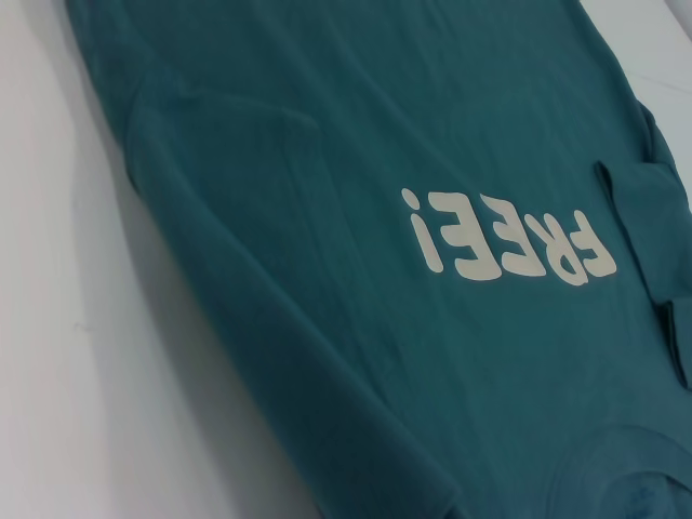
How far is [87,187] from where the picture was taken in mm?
238

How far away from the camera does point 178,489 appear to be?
20.3 centimetres

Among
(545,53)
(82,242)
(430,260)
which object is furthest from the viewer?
(545,53)

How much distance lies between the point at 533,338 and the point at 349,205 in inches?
4.68

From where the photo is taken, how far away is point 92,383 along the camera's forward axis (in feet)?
0.670

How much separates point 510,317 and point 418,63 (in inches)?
6.93

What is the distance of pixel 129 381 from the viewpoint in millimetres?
211

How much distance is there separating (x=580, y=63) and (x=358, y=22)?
0.256 meters

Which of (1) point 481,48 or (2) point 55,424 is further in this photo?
(1) point 481,48

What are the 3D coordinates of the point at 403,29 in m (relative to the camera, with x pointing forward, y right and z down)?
(0.424, 0.042, -0.150)

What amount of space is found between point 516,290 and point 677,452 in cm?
12.5

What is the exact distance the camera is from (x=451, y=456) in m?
0.263

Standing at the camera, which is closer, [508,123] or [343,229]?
[343,229]

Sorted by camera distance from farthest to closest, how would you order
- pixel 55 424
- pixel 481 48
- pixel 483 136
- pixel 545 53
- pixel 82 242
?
pixel 545 53 > pixel 481 48 > pixel 483 136 > pixel 82 242 > pixel 55 424

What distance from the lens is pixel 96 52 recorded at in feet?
0.881

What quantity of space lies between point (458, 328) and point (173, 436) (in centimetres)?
14.6

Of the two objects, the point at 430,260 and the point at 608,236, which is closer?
the point at 430,260

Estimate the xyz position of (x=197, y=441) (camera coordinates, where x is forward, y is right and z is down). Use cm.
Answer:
(21.4, -4.6, 5.7)

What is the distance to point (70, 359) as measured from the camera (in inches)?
8.04

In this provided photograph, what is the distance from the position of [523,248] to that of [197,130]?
197 mm

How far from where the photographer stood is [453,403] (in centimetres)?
27.8

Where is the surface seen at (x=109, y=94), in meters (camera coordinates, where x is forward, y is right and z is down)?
(0.262, -0.090, -0.067)

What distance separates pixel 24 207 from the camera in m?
0.221
